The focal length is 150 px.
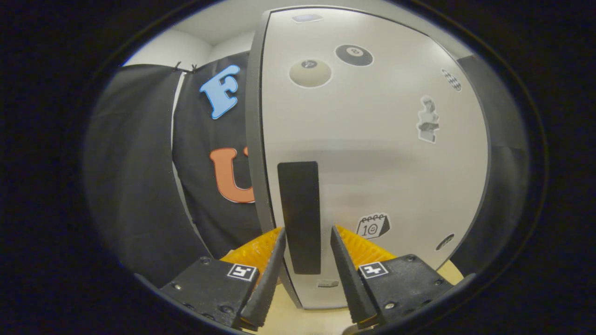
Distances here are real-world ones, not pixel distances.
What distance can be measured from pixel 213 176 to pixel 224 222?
309 millimetres

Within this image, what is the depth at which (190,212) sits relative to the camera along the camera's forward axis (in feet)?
2.366

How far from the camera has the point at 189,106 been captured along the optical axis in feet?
2.138

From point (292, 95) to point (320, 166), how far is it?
0.084m

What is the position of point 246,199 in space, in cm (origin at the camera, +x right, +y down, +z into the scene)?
(-28.3, 17.6, 70.3)

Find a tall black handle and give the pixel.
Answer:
(300, 214)

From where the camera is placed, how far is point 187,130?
2.192 feet

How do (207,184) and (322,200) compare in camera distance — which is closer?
(322,200)

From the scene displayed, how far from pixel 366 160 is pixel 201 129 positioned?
0.875 metres

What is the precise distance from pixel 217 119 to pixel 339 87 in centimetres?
77.6

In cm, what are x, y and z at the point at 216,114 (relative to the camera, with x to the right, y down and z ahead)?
(-47.2, -34.5, 67.4)

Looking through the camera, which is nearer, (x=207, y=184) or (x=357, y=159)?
(x=357, y=159)

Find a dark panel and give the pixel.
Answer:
(503, 153)

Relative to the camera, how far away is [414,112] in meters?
0.118

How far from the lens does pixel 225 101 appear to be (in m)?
0.667

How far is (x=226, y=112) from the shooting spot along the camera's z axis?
2.216ft

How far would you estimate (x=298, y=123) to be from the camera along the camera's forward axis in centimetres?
13.4

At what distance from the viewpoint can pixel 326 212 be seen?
141 mm
